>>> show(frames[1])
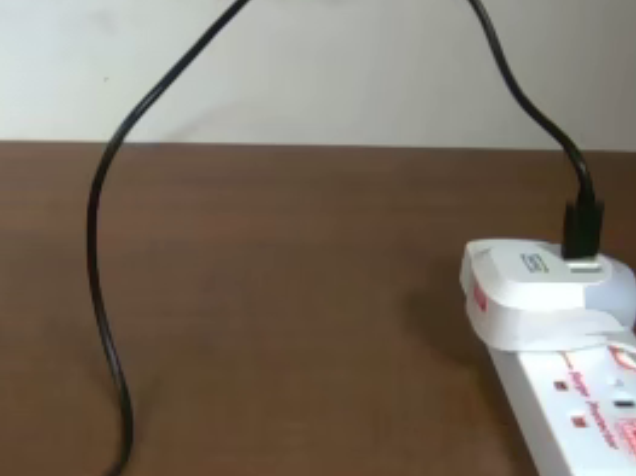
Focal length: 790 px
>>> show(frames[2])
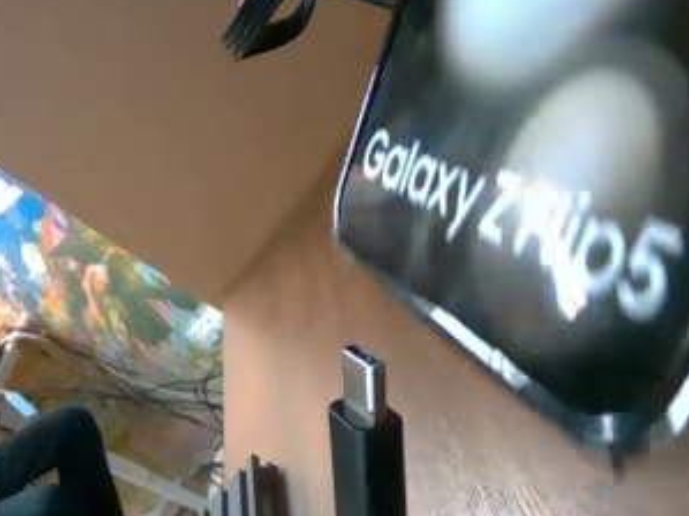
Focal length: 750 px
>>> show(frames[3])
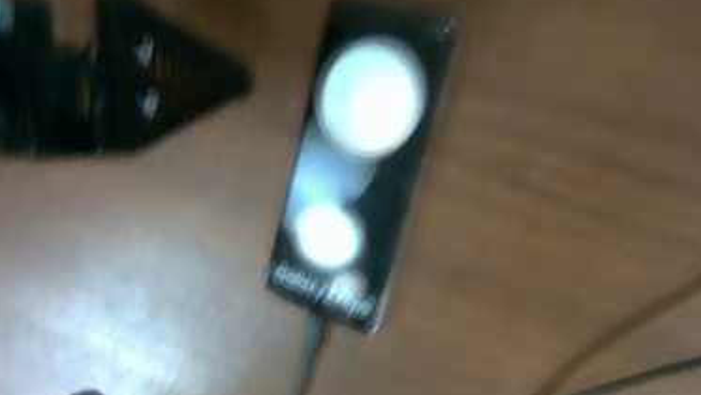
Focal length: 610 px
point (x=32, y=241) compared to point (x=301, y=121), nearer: point (x=301, y=121)
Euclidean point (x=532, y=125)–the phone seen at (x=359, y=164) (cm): 8.9
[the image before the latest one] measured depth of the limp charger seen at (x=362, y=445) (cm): 9.2
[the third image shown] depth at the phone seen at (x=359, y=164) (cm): 31.7
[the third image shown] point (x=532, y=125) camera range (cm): 28.6
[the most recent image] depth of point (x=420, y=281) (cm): 31.3
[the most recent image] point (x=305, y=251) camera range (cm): 33.3
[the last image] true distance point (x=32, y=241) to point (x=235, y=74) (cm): 23.4
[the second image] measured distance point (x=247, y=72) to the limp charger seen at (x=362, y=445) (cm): 66.4
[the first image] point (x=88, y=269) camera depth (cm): 42.6
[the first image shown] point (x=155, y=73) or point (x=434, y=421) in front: point (x=434, y=421)
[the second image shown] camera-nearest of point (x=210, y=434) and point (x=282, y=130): point (x=282, y=130)
